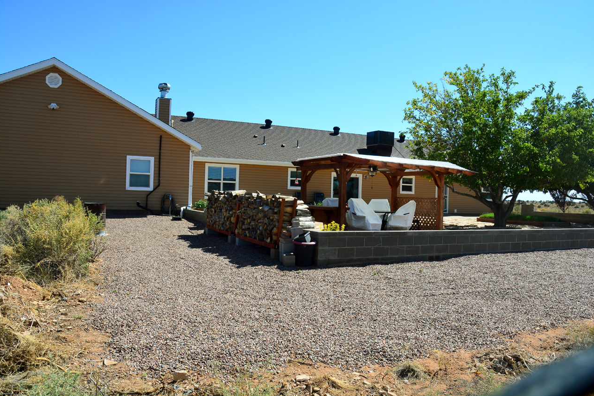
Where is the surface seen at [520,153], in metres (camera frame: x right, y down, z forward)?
(7.36, -1.47, 13.01)

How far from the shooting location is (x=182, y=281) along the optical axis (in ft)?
19.7

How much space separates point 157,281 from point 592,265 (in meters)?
8.53

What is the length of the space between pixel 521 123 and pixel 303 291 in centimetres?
1247

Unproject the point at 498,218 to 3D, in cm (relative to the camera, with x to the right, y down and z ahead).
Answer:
(782, 78, 1536)

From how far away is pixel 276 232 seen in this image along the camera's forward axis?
7.89 metres

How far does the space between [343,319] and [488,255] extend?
5762 mm

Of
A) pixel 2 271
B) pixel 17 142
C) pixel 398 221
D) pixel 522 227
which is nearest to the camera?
pixel 2 271

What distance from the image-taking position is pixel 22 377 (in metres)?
2.94

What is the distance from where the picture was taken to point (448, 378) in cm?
325

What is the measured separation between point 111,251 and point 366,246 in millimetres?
5103

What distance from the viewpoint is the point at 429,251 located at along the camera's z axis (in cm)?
846

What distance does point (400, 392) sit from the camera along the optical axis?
3029 mm

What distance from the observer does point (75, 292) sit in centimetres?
508

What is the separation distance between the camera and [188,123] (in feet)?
66.2

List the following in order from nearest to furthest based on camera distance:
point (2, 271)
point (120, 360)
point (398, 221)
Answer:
1. point (120, 360)
2. point (2, 271)
3. point (398, 221)

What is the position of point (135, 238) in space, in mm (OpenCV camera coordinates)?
(-3907, 972, 9547)

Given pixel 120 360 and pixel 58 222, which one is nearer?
pixel 120 360

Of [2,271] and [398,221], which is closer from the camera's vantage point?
[2,271]

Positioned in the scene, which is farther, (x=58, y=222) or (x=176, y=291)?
(x=58, y=222)

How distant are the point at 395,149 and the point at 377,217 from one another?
1376 centimetres

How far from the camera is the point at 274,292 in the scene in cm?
561

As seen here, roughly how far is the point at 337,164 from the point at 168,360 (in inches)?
280
